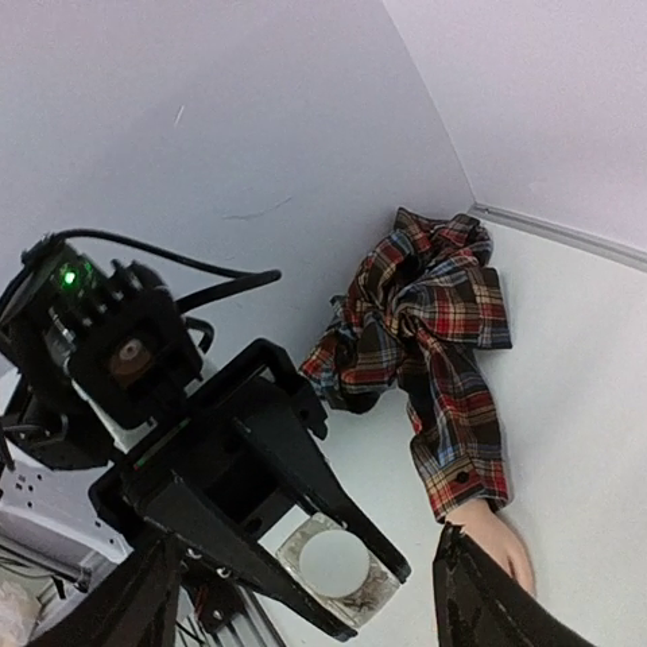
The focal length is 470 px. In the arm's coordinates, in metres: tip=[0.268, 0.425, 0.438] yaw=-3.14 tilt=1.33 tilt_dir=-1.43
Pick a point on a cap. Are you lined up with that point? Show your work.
Cap: at (337, 561)
Going straight down, the gripper lands at: (381, 588)
Offset right in the picture ≈ -0.011 m
Offset up in the picture ≈ 0.009 m
Picture right, in the arm's axes = (cos(yaw), sin(yaw)) = (cos(-3.14), sin(-3.14)) = (-1.000, -0.002)
Picture up, in the arm's axes = (-sin(yaw), cos(yaw)) = (0.002, -1.000)
Move = offset right * picture right + offset up * picture up = -0.011 * (-1.000, -0.002) + 0.009 * (0.002, -1.000) = (0.011, -0.009) m
New position = tip + move = (0.268, 0.425) + (0.011, -0.009) = (0.279, 0.416) m
Length of the move = sqrt(0.011^2 + (-0.009)^2) = 0.014 m
Lined up (within 0.02 m)? 0.014 < 0.02, so yes
